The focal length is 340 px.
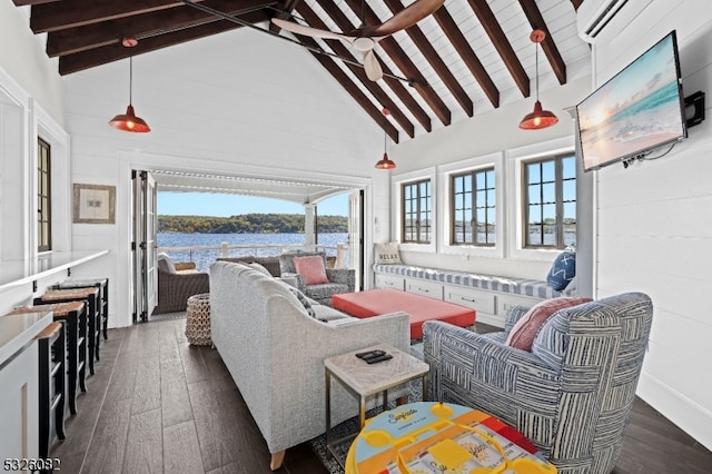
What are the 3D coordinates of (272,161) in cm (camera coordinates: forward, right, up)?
(551, -135, 121)

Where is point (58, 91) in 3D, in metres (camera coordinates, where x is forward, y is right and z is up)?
(3.86, -3.36, 1.64)

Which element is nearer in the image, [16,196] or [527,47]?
[16,196]

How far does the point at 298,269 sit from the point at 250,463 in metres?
3.51

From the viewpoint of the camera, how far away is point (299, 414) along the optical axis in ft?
6.05

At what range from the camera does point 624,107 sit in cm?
244

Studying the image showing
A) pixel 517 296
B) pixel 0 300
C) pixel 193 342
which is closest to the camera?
pixel 0 300

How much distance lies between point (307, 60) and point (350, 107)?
109 centimetres

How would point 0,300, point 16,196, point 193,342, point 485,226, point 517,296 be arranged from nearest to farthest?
point 0,300, point 16,196, point 193,342, point 517,296, point 485,226

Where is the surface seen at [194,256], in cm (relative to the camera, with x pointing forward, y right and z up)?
(949, -449, -54)

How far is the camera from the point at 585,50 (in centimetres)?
384

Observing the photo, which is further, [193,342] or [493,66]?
[493,66]

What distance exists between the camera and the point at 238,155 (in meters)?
5.21

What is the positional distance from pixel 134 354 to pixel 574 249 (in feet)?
15.3

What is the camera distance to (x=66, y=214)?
403 cm

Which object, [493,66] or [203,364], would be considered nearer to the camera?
[203,364]

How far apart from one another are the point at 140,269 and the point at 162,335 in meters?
1.13

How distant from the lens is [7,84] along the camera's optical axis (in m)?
2.54

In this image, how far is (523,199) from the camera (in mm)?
4773

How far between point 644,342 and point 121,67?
19.2 ft

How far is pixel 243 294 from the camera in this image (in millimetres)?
2211

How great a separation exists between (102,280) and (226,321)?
1.67m

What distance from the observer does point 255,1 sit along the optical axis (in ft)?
15.2
